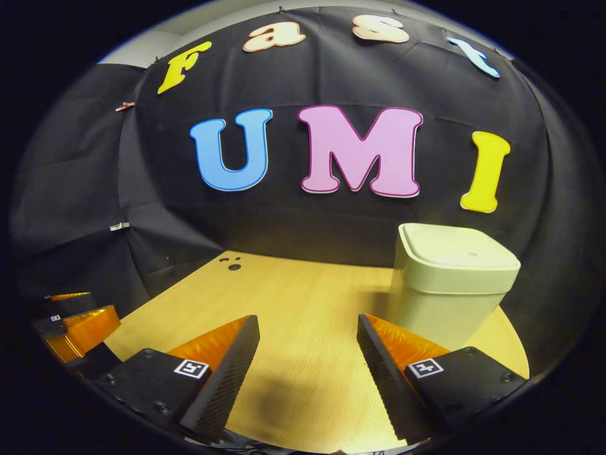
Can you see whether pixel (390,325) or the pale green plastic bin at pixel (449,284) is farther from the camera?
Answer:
My answer is the pale green plastic bin at pixel (449,284).
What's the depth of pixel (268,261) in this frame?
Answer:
Approximately 83.1 centimeters.
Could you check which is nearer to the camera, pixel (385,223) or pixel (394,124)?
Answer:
Pixel (394,124) is in front.
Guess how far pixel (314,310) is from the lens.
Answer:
About 52.3 centimeters from the camera.
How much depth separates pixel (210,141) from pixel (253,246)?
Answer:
by 24.9 centimeters
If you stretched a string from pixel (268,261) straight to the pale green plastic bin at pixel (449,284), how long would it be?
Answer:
It comes to 71.4 centimeters.
